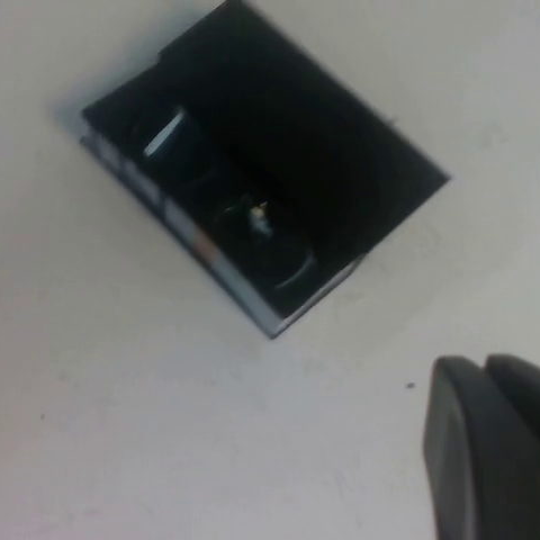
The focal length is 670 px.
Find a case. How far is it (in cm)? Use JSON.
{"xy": [208, 257], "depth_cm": 37.3}
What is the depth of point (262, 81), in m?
0.386
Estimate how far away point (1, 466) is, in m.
0.343
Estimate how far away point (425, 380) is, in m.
0.379
